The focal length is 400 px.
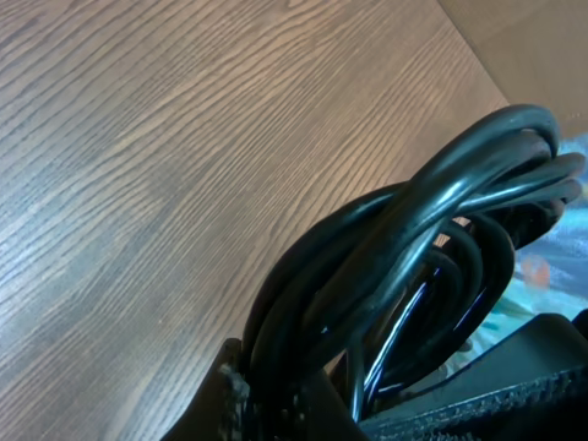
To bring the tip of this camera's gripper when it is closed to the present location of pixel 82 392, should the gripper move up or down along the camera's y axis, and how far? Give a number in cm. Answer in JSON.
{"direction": "down", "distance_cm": 10.3}

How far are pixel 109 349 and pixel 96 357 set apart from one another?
11mm

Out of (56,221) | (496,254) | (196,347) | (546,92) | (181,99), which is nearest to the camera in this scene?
(496,254)

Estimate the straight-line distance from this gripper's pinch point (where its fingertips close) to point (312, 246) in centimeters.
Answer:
3.1

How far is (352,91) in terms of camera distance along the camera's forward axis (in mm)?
507

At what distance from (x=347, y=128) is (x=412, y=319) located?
38.5cm

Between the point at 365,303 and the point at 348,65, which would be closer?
the point at 365,303

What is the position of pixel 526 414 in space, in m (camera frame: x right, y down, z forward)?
(0.066, 0.055, 0.115)

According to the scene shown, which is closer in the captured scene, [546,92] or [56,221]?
[56,221]

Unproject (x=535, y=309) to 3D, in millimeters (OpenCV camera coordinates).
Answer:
(613, 225, 1030)

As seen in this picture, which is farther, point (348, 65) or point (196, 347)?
point (348, 65)

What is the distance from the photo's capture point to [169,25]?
39.5 cm

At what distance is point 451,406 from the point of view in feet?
0.372

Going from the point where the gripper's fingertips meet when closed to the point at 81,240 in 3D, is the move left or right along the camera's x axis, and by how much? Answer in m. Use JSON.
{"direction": "left", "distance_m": 0.172}

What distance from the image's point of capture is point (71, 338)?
0.308 meters

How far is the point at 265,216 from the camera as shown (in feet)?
1.359

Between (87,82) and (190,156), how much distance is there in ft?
0.361

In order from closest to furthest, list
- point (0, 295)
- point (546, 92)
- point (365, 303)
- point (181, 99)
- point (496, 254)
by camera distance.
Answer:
point (365, 303), point (496, 254), point (0, 295), point (181, 99), point (546, 92)

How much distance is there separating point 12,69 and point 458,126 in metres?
0.558

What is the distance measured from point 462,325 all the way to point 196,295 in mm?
272

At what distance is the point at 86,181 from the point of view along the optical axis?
1.091 feet

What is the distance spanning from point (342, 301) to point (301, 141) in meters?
0.390

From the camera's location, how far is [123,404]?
0.320 m

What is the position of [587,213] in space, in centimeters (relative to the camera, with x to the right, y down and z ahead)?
(54.9, -1.3, 76.4)

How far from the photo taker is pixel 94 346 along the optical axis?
0.316 metres

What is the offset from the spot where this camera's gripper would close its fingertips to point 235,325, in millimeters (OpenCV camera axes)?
(-51, 66, 285)

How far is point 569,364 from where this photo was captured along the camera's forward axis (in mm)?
116
